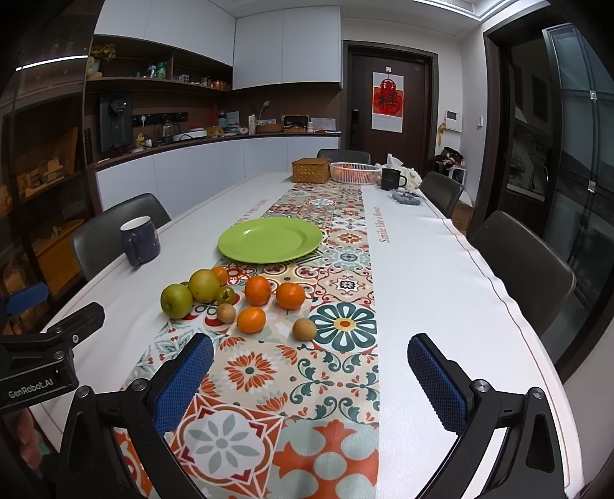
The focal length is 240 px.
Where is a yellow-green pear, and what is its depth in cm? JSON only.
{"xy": [204, 285], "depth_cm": 31.2}
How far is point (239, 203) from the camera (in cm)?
77.5
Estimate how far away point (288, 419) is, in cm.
19.0
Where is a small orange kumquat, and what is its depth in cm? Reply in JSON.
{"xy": [250, 319], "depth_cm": 27.5}
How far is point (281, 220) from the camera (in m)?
0.573
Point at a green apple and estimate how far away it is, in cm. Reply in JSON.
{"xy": [176, 300], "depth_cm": 27.9}
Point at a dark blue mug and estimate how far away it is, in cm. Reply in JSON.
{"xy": [140, 240], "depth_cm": 40.1}
